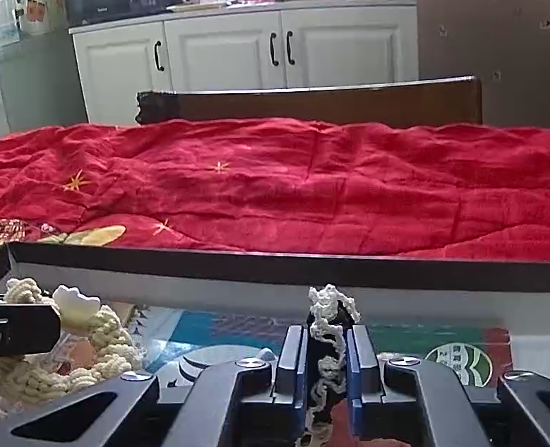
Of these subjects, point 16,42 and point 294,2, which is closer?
point 294,2

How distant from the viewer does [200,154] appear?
0.46 meters

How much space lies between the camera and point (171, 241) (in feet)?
1.12

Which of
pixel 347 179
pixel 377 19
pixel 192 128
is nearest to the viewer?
pixel 347 179

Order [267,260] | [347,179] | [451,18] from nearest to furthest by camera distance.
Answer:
[267,260], [347,179], [451,18]

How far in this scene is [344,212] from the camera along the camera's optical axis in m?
0.35

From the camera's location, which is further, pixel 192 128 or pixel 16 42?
pixel 16 42

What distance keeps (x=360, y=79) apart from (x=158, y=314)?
1.50m

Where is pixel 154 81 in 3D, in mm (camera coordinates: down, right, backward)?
(-526, -459, -1894)

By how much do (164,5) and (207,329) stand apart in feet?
5.95

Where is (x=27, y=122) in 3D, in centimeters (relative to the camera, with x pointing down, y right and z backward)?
(-40.5, -102.7, -198.0)

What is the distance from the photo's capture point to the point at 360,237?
32.0cm

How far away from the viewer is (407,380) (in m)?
0.09

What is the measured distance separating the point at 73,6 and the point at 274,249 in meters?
1.99

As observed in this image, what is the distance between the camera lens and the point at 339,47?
160.8cm

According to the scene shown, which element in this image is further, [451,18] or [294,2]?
[294,2]

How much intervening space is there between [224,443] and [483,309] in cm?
18.2

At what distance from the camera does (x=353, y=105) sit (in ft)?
2.09

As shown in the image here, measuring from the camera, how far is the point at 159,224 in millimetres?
371

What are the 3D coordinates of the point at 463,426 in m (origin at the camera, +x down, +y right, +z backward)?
(0.030, 0.027, -0.070)

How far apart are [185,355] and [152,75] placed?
71.11 inches

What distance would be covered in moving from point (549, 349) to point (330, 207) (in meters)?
0.19

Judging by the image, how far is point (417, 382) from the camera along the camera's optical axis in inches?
3.46
